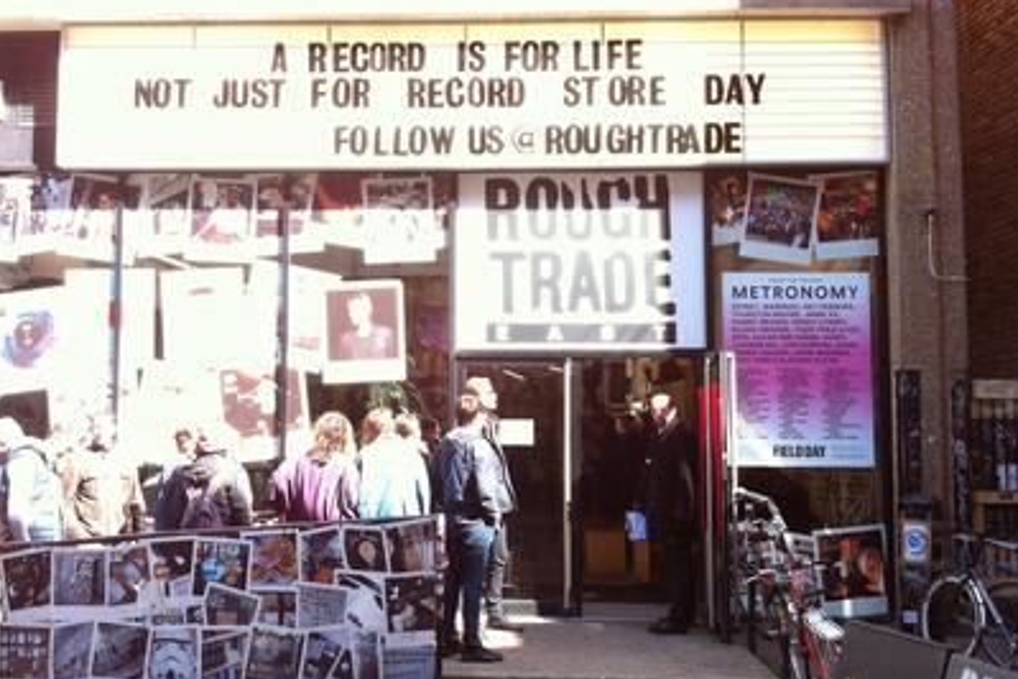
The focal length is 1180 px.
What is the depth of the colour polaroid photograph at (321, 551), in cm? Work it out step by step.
Edge pixels: (324, 525), (324, 584)
True span ≈ 36.1 cm
Apparent span = 584 − 525 = 59 px
Depth = focal length × true span / apparent span = 1180 × 36.1 / 59 = 722.0 cm
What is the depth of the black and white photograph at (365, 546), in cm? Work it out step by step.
Edge pixels: (365, 525), (365, 572)
True span ≈ 28.5 cm
Apparent span = 572 − 525 = 47 px
Depth = focal length × true span / apparent span = 1180 × 28.5 / 47 = 715.5 cm
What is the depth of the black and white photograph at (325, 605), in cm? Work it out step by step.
Edge pixels: (296, 604), (348, 604)
True span ≈ 32.0 cm
Apparent span = 348 − 296 = 52 px
Depth = focal length × true span / apparent span = 1180 × 32.0 / 52 = 726.2 cm
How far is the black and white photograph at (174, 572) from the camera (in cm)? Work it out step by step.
Edge pixels: (172, 540), (172, 597)
True span ≈ 35.5 cm
Apparent span = 597 − 540 = 57 px
Depth = focal length × true span / apparent span = 1180 × 35.5 / 57 = 734.9 cm
